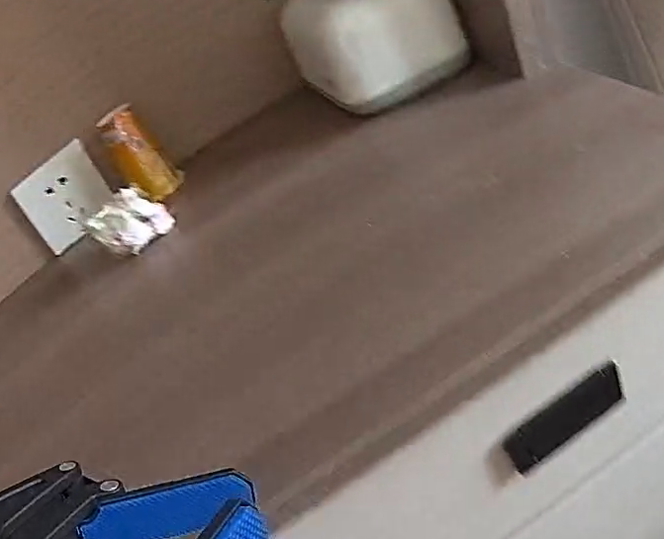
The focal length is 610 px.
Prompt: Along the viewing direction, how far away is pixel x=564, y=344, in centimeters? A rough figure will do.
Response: Approx. 27 centimeters

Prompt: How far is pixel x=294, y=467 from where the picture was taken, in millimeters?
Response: Approx. 239 millimeters

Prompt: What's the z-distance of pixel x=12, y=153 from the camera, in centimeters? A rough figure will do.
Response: Approx. 53 centimeters

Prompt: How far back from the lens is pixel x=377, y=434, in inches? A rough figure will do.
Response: Approx. 9 inches

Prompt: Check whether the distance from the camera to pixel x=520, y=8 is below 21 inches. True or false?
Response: True

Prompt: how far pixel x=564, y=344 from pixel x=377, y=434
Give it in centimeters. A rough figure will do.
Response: Approx. 11 centimeters

